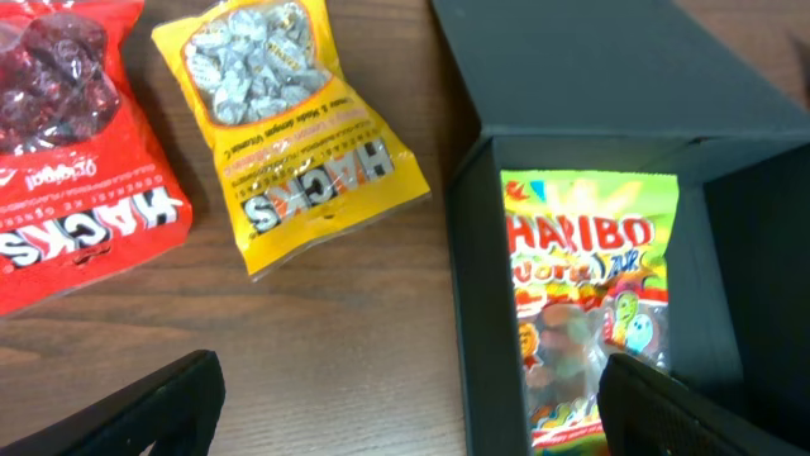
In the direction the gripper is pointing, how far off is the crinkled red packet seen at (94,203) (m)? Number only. 0.121
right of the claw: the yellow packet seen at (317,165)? No
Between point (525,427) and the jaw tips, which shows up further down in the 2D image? Point (525,427)
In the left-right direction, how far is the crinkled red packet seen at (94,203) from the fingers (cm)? 15.9 to the left
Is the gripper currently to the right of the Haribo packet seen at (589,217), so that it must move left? No
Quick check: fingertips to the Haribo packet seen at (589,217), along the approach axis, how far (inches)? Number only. 6.4
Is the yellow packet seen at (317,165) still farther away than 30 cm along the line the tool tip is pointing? No
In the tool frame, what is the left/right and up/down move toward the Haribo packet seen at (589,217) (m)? 0.114 to the right; 0.034 down
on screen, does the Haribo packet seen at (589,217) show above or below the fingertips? Above
